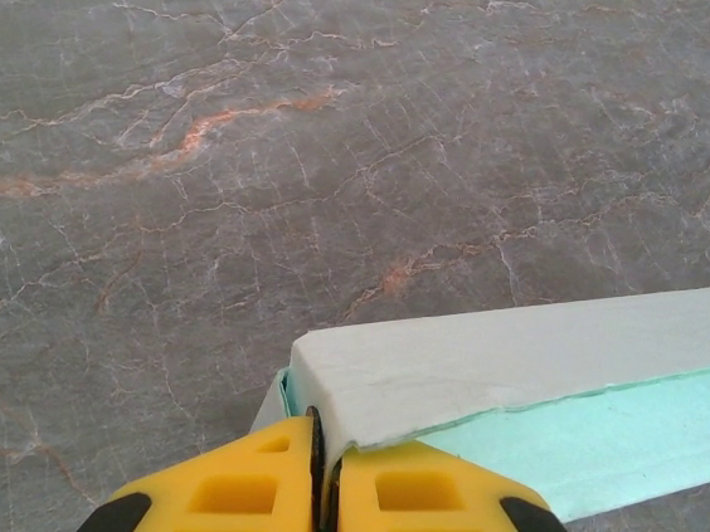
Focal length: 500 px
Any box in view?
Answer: yes
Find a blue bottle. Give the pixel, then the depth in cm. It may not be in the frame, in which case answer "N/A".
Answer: N/A
